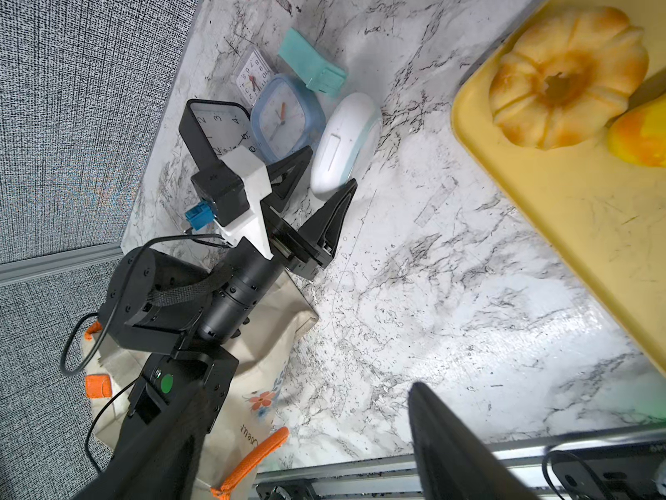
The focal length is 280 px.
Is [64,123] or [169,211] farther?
[169,211]

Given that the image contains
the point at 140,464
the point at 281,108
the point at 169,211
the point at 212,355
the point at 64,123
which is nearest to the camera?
the point at 140,464

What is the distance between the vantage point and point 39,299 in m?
0.70

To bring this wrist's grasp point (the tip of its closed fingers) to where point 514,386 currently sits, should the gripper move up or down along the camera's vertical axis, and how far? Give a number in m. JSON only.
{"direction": "down", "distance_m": 0.085}

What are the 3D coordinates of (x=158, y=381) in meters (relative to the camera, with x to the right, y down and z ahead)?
(-0.157, 0.110, 0.240)

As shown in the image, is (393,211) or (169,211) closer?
(393,211)

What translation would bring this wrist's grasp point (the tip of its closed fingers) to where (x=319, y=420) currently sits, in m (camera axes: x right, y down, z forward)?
(-0.018, 0.227, 0.396)

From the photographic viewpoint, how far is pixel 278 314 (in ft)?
1.36

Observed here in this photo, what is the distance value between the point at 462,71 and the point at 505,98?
7.1 centimetres

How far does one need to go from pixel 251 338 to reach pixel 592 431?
0.37 metres

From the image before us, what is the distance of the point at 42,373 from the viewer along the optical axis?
0.65 m

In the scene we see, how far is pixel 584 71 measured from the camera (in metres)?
0.21

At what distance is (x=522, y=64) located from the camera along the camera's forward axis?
0.708ft

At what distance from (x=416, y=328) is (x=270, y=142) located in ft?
0.98

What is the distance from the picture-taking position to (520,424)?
1.044 feet

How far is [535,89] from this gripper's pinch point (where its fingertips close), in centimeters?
26.0

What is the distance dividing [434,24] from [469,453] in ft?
1.10

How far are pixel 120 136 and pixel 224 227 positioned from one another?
1.763 feet

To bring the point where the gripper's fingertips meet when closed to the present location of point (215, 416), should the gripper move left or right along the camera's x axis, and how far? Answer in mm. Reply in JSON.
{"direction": "left", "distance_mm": 100}

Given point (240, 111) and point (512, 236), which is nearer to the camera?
point (512, 236)

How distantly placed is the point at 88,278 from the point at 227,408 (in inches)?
28.73

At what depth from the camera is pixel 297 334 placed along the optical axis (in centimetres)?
44.5

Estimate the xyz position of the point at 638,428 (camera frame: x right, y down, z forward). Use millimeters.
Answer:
(262, 143, 269)

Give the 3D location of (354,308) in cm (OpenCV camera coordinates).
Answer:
(2.8, 7.7, 40.3)

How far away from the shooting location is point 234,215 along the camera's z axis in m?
0.20

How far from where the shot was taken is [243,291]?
0.26 meters

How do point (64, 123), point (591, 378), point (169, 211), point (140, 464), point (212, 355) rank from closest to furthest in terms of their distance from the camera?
1. point (140, 464)
2. point (212, 355)
3. point (591, 378)
4. point (64, 123)
5. point (169, 211)
